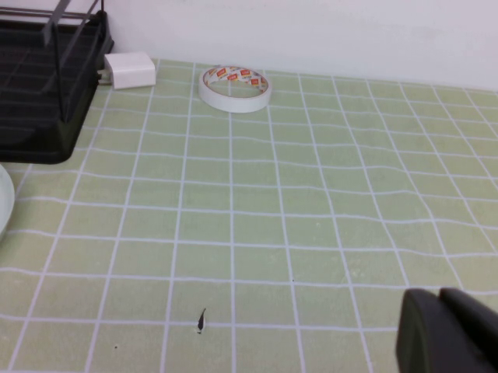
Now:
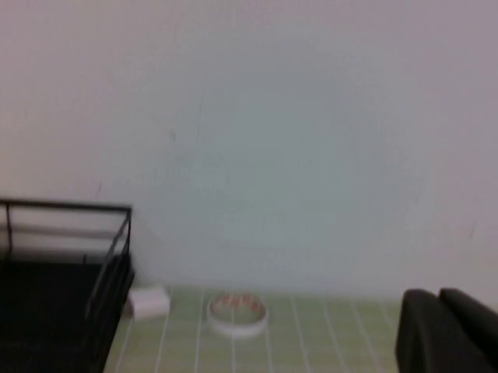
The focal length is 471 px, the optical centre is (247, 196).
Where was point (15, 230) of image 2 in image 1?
out of view
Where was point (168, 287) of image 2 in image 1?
[154, 59]
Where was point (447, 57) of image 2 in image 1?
out of view
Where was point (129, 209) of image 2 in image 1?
out of view
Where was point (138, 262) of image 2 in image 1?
[116, 28]
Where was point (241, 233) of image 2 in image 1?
out of view
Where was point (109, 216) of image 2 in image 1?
out of view
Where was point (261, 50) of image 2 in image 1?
out of view
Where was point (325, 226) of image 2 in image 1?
out of view
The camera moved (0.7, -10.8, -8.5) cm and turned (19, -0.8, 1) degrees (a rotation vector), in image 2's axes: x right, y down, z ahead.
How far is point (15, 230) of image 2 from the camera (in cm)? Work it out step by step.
Same point in image 1: out of view, so can't triangulate
Depth by eye ≈ 75.4 cm
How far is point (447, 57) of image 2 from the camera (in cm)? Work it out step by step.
Same point in image 1: out of view, so can't triangulate
Depth by eye ≈ 66.2 cm
